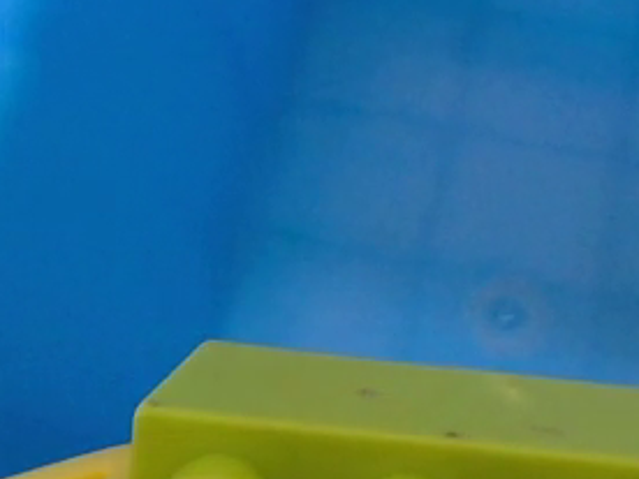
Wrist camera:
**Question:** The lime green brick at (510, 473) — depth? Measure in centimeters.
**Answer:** 7

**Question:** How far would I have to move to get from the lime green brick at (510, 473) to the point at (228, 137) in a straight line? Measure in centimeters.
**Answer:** 13

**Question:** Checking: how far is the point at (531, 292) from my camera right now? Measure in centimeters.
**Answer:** 21

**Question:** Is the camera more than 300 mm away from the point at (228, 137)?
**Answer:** No.

